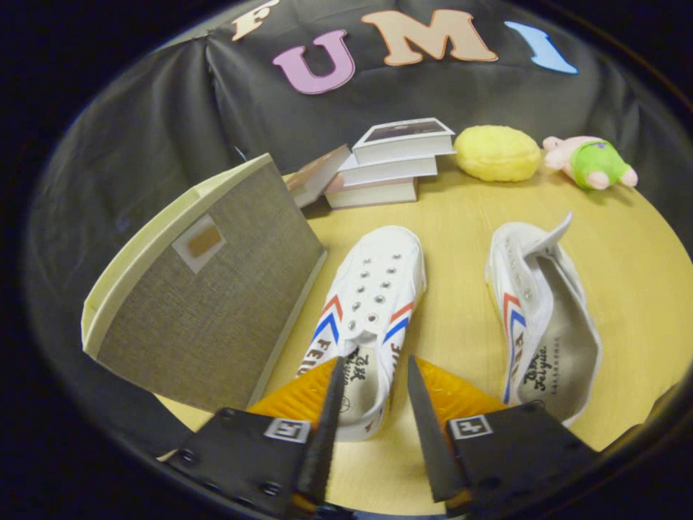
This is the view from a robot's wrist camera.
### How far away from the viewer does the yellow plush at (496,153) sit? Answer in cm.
Approximately 29.7 cm.

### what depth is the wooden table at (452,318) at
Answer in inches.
It's 7.7 in away.

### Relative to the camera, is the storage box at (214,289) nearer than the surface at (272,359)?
Yep.

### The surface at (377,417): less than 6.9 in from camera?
Yep.

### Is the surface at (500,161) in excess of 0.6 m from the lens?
Nope.

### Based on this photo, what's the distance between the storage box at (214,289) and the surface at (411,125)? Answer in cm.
That's roughly 52.8 cm.

